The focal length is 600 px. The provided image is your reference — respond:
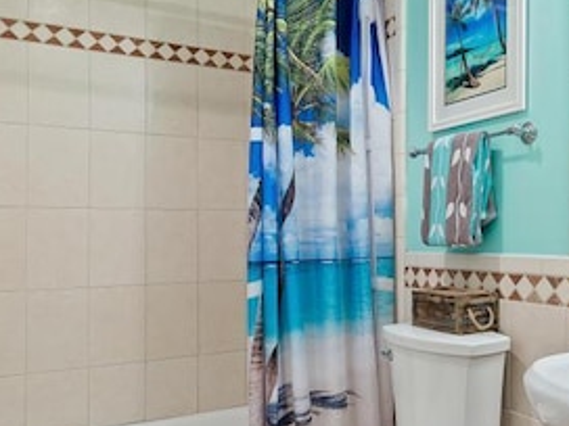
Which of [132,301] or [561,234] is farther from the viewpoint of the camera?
[132,301]

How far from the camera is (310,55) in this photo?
6.83 ft

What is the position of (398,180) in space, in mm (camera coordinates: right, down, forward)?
(431, -119, 2163)

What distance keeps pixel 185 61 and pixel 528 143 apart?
1.69 meters

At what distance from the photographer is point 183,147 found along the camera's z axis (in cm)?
277

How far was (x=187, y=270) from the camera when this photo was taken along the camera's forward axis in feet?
9.03

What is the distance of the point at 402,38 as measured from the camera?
218 cm

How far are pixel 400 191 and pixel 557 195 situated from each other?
28.6 inches

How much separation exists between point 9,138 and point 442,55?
5.48 feet

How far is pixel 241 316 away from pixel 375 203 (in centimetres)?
101

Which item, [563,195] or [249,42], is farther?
[249,42]

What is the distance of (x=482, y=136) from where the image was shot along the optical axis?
1688mm

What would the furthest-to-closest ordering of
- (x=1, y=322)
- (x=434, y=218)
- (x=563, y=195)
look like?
(x=1, y=322) > (x=434, y=218) > (x=563, y=195)

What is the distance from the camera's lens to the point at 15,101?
2554 mm

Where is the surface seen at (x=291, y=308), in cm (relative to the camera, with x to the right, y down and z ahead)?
(4, 32, 199)

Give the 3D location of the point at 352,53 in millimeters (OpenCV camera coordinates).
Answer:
(258, -570, 2144)

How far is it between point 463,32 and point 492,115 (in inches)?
12.6

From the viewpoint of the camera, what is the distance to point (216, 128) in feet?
9.28

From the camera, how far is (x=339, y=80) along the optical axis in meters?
2.11

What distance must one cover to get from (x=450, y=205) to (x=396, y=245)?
423 mm

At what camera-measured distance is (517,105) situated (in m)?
1.62

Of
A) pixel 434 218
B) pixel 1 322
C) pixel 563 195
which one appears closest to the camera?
pixel 563 195

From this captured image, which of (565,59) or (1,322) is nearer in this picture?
(565,59)
